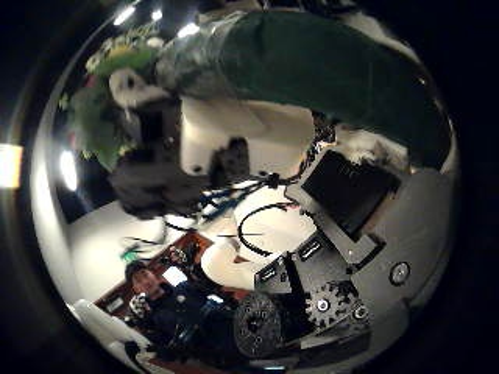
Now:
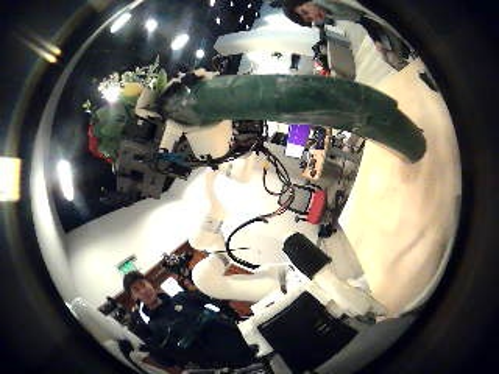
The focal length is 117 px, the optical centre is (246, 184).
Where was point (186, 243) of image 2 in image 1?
[189, 232]
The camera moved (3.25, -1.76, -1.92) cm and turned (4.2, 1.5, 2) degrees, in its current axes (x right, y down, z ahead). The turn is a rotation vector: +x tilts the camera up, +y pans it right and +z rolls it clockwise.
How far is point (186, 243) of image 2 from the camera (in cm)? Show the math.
Match in image 1: (189, 232)
Lens distortion: too large to triangulate
Depth ≈ 151.4 cm
